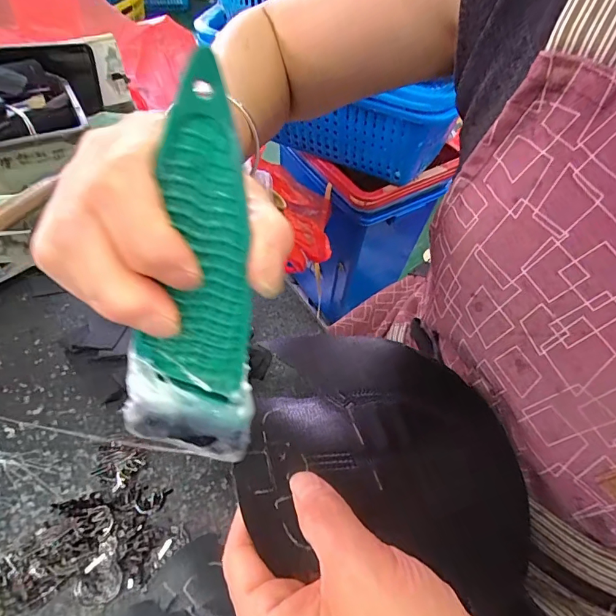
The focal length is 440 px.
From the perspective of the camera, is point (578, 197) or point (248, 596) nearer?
point (248, 596)

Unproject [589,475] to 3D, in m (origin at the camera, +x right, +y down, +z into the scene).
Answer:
(0.133, 0.079, 0.208)

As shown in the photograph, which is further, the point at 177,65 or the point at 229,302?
the point at 177,65

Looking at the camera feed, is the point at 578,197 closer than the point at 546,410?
Yes

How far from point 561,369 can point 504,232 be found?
71mm

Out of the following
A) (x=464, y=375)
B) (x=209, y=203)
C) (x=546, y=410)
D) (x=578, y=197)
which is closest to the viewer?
(x=209, y=203)

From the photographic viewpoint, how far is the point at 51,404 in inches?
11.55

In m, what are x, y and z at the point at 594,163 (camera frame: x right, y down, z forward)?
(0.121, -0.061, 0.186)

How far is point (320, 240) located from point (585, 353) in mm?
722

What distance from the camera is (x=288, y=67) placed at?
1.050ft

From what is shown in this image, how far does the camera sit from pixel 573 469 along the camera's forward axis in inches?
8.42

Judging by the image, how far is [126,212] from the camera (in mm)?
122

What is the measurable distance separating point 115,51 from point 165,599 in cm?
57.3

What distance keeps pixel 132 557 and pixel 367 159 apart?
76.8cm

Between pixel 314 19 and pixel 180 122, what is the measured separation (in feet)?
0.67

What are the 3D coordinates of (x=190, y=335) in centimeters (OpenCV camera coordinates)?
(-4.1, 1.0, 15.5)

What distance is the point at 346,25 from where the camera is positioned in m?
0.28

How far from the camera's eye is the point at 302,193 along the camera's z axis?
92.0 cm

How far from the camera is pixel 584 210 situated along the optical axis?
0.632ft

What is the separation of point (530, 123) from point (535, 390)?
127 mm

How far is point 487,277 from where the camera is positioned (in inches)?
9.12

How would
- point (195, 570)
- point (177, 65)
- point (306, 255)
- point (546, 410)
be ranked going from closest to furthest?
point (546, 410) → point (195, 570) → point (177, 65) → point (306, 255)

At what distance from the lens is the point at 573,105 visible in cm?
18.5
